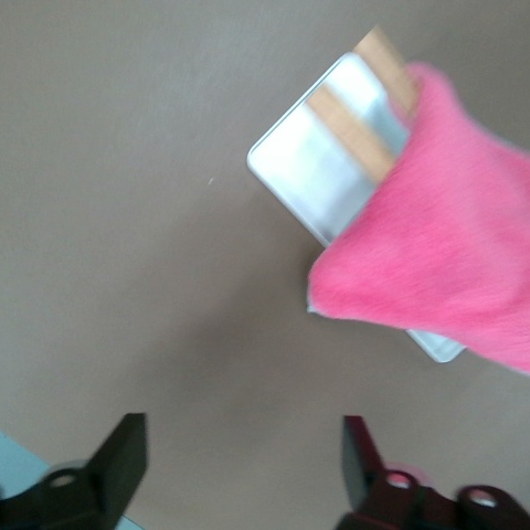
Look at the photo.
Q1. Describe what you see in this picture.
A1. A bright pink cloth lies over a pale, shiny rectangular object with light brown strips on a grey-brown surface, with two dark gripper fingers at the bottom edge.

Q2. tool tip to the towel located at (479,266), in tool frame
A2. 11.0 cm to the right, then 6.0 cm up, then 4.8 cm forward

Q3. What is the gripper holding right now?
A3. Nothing, it's empty.

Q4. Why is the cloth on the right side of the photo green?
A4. The cloth is actually bright pink, not green.

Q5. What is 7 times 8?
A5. 7 times 8 is 56.

